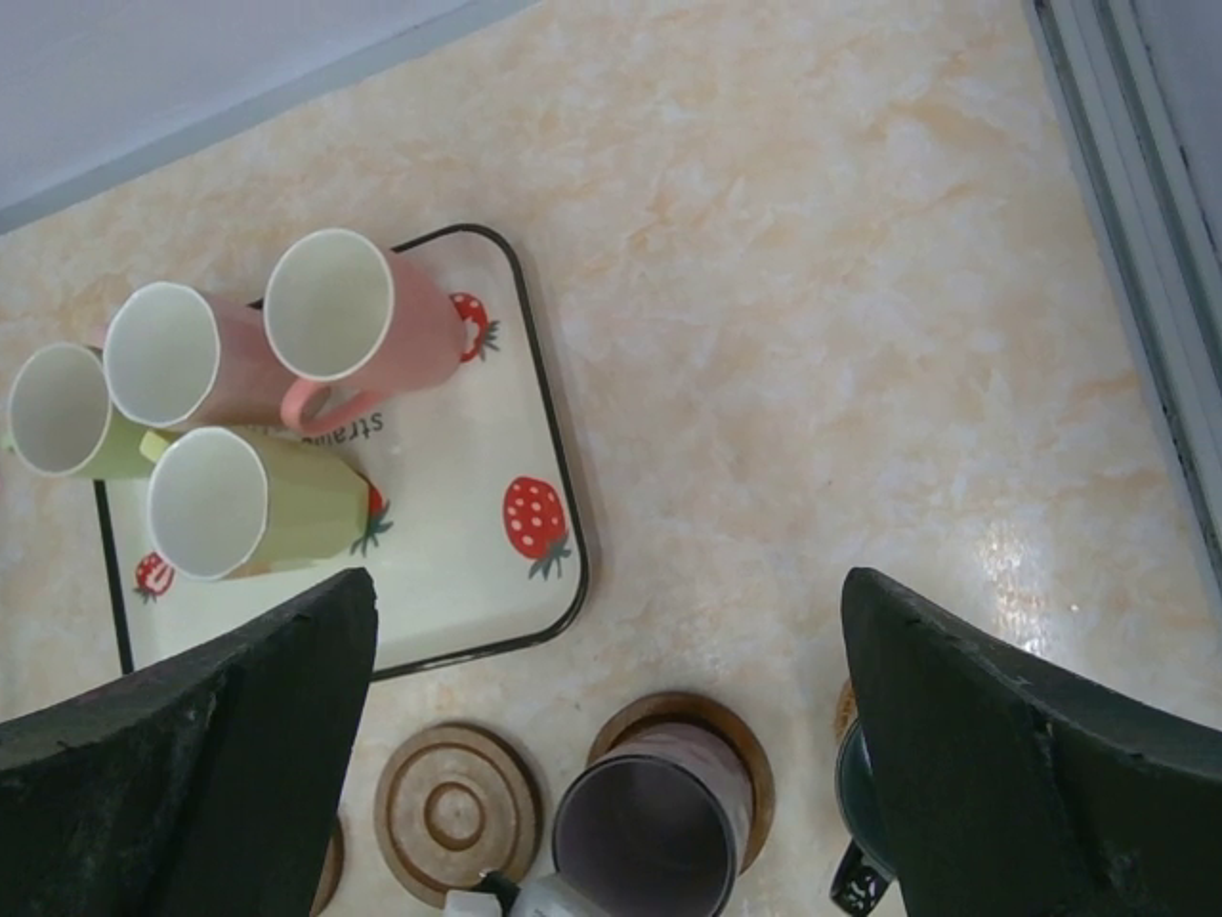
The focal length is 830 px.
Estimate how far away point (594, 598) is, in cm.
49.8
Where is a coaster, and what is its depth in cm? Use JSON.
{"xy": [459, 797], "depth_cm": 50.6}
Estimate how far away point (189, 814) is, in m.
0.082
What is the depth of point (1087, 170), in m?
0.442
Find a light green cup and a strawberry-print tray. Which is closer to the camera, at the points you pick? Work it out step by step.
Light green cup: at (256, 497), depth: about 43.8 cm
Strawberry-print tray: at (470, 549), depth: about 52.0 cm
Compare the depths: 43.8 < 52.0
Closer: light green cup
